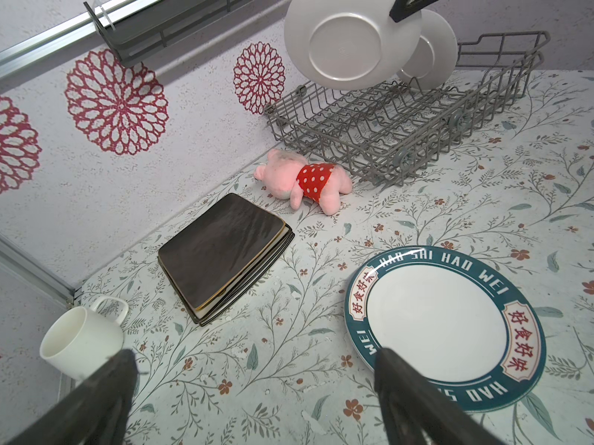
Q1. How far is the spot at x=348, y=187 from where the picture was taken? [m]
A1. Roughly 0.511 m from the viewpoint.

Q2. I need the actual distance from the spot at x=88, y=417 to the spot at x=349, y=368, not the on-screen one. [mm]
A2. It's about 304 mm.

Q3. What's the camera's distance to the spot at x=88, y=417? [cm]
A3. 5.9 cm from the camera.

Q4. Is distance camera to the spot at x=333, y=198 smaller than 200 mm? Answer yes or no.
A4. No

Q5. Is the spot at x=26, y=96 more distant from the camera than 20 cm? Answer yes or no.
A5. Yes

